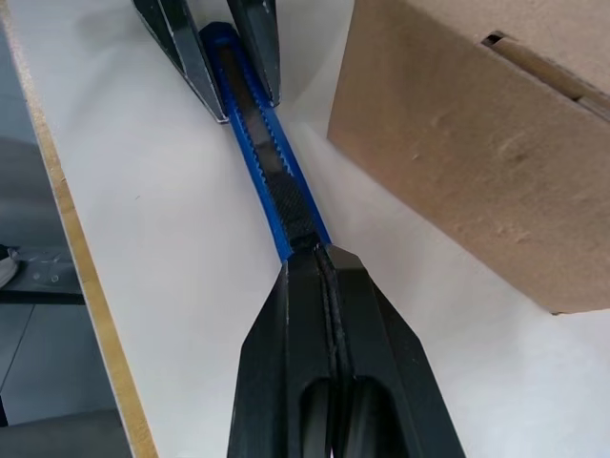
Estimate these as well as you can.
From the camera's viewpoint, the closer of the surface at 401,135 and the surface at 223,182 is the surface at 401,135.
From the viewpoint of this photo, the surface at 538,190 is 79 millimeters away.
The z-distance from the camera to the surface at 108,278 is 113 millimeters.
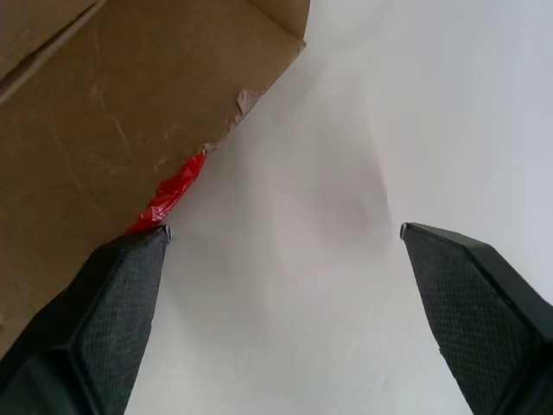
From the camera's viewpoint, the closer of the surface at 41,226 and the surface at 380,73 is the surface at 41,226.
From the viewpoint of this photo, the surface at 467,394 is 71 millimeters away.
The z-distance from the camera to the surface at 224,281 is 108 millimeters.
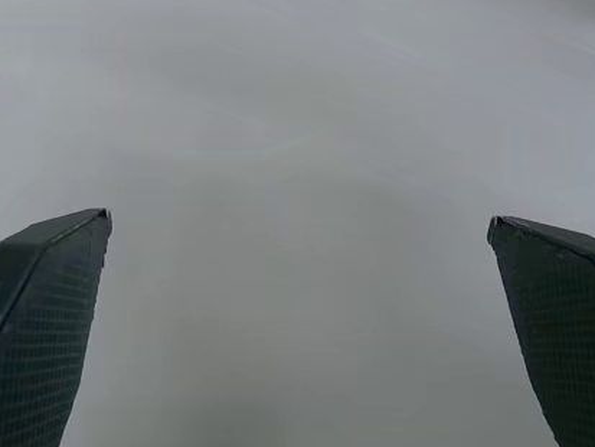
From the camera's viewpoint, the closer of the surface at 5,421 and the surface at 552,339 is the surface at 5,421.
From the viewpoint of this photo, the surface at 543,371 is 86 millimeters away.
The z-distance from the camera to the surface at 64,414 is 78 millimeters.
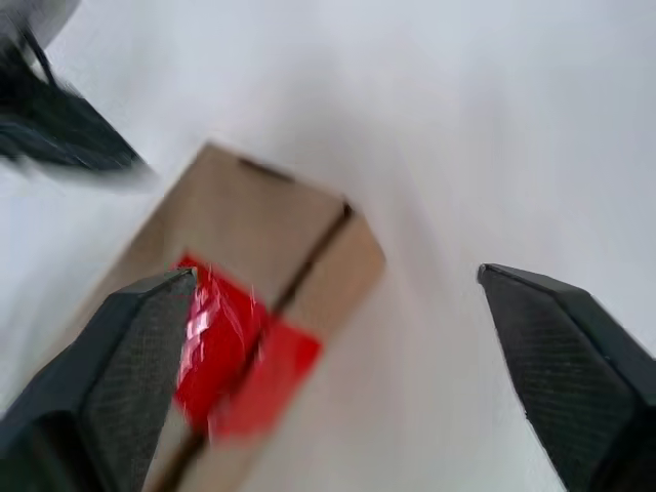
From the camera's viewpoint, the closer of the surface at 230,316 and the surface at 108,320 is the surface at 108,320.
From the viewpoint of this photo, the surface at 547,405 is 75 millimeters away.
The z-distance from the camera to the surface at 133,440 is 69 millimeters.
